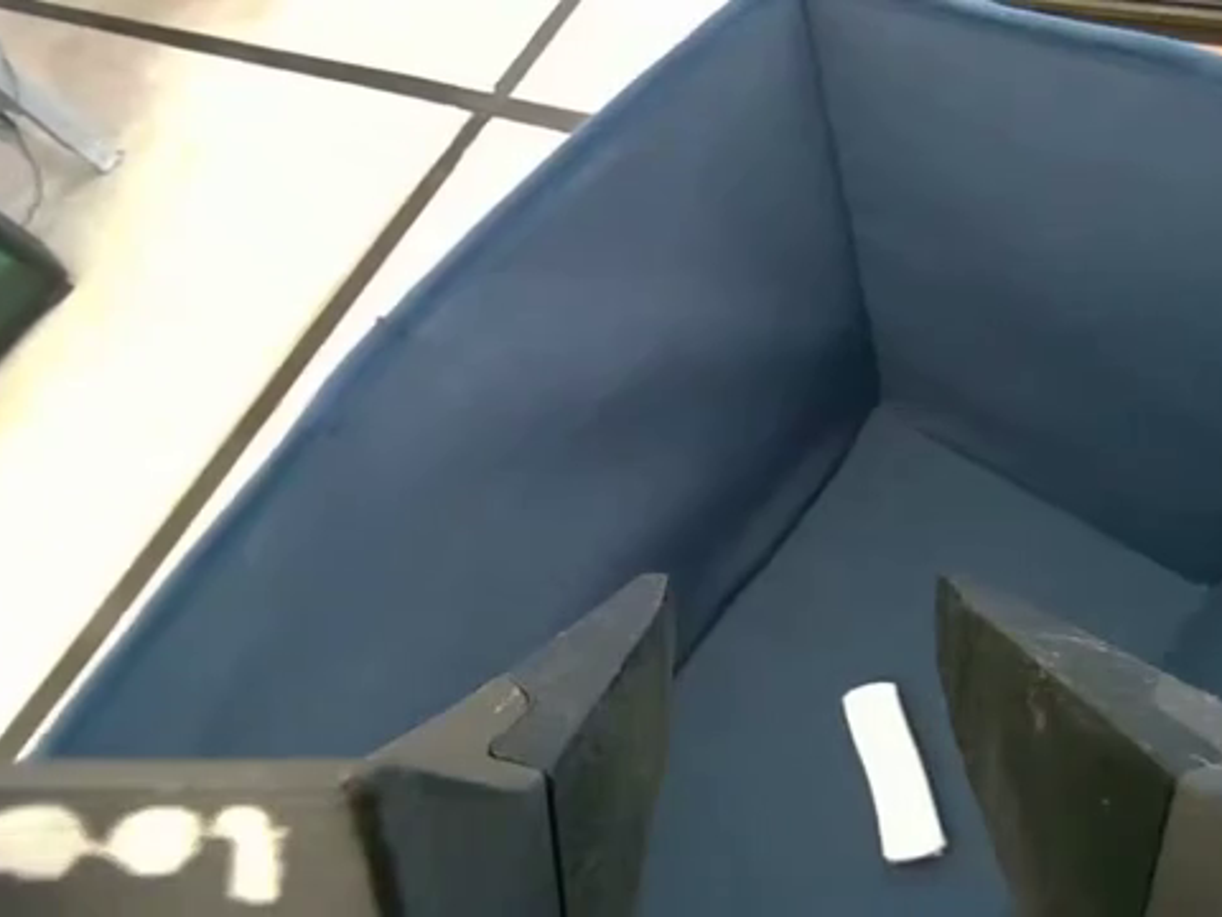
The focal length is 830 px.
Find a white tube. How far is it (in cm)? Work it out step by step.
Pixel: (892, 762)
Edge pixels: (870, 683), (917, 860)
Apparent span = sqrt((917 - 870)**2 + (860 - 683)**2) = 183 px
Actual span ~ 8.1 cm
Distance = focal length * actual span / apparent span = 830 * 8.1 / 183 = 36.7 cm
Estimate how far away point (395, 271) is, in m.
1.901
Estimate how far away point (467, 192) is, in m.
1.960
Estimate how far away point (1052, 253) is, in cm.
30.8
